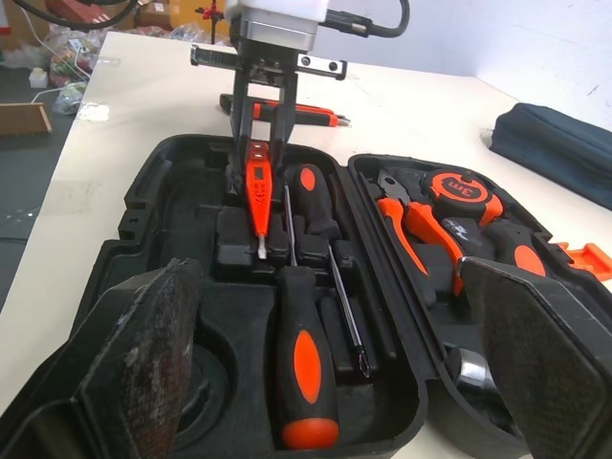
**Question:** Camera-to-spot at pixel (392, 315) range (mm)? No need to be exact. Write numbers in words.
**Answer:** One hundred eighty-two millimetres.

**Question:** distance between the spot at pixel (404, 405) and the spot at pixel (161, 382) (mm)? No need to be exact. Write numbers in words.
**Answer:** One hundred eighteen millimetres.

**Question:** What is the depth value of the spot at pixel (147, 395) (mm)? No need to be exact. Write numbers in words.
**Answer:** Sixty-three millimetres.

**Question:** From the camera, how far is the spot at pixel (404, 405) (mm)? No need to be exact. Write numbers in words.
**Answer:** One hundred fifty-three millimetres.

